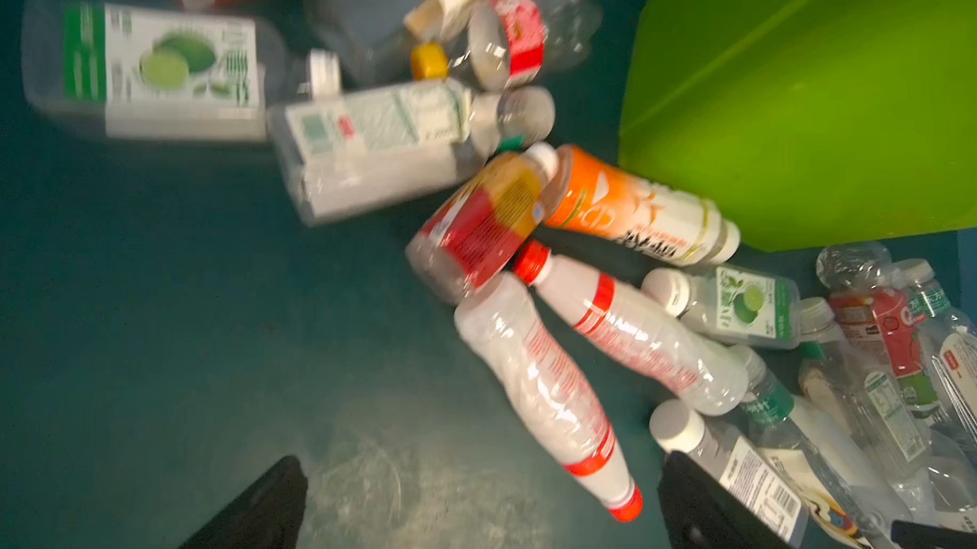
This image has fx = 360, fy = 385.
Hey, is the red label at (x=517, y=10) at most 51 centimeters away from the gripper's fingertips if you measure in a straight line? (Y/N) Y.
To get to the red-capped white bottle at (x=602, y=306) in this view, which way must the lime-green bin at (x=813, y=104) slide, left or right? left
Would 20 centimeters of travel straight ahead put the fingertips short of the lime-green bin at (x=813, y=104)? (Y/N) N.
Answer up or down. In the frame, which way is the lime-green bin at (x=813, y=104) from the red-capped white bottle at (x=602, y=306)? up
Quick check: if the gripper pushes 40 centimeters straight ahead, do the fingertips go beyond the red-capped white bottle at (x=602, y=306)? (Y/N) Y.
